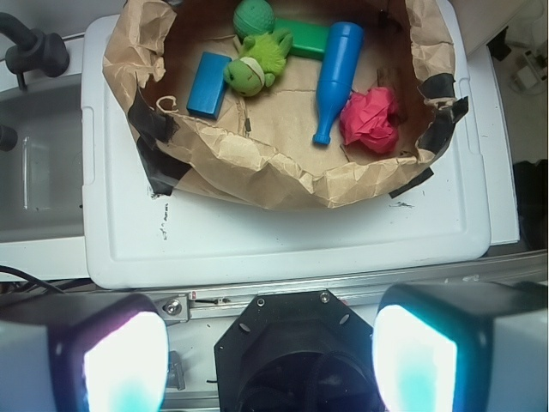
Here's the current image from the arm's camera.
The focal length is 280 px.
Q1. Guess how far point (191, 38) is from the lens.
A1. roughly 0.292 metres

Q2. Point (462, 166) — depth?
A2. roughly 0.283 metres

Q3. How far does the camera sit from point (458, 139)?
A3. roughly 0.284 metres

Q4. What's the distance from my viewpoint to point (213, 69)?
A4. roughly 0.280 metres

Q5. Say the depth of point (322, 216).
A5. roughly 0.282 metres

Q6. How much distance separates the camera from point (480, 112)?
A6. roughly 0.284 metres

